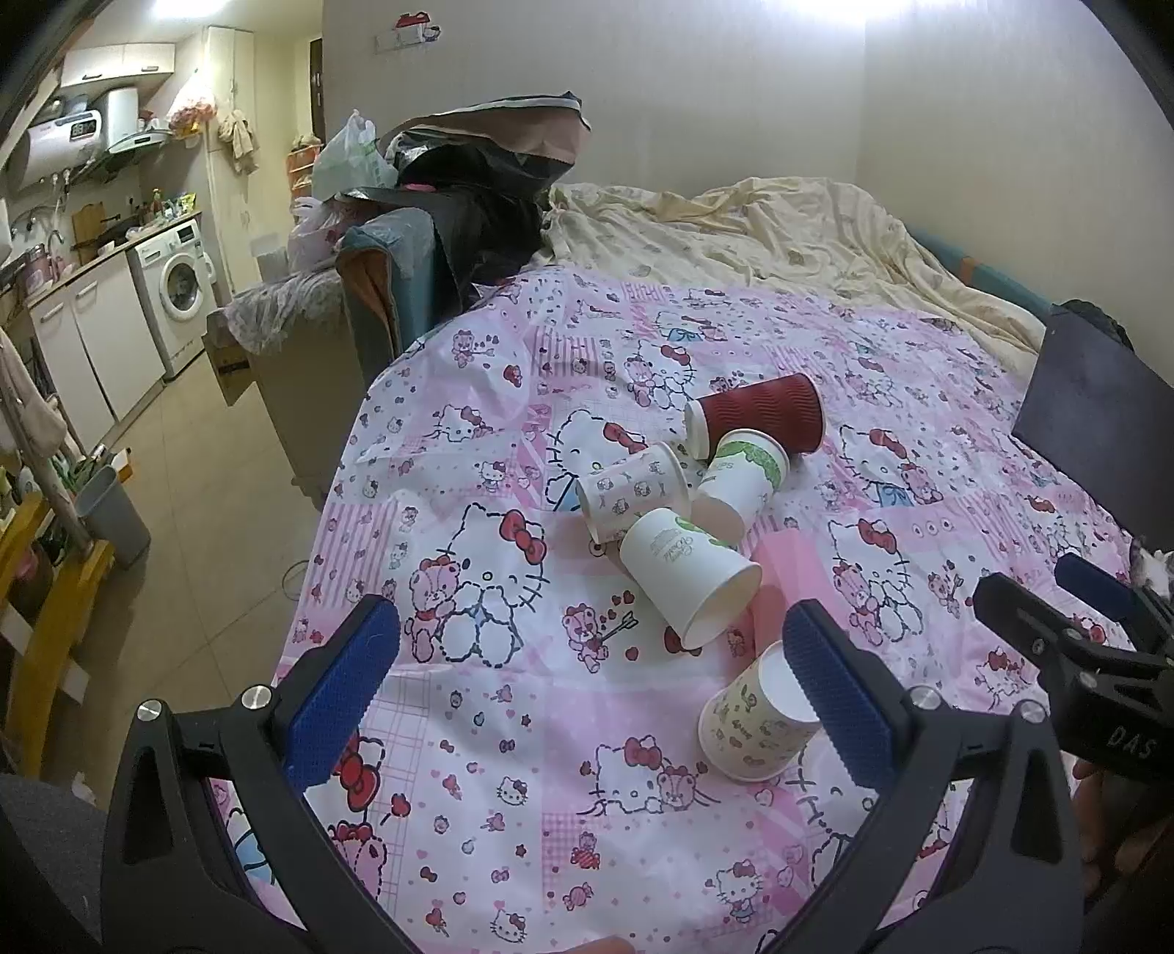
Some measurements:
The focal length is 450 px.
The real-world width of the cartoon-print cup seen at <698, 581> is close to 0.057 m.
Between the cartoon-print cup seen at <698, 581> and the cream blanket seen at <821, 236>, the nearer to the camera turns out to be the cartoon-print cup.
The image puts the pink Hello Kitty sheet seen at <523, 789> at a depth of 0.202 m.
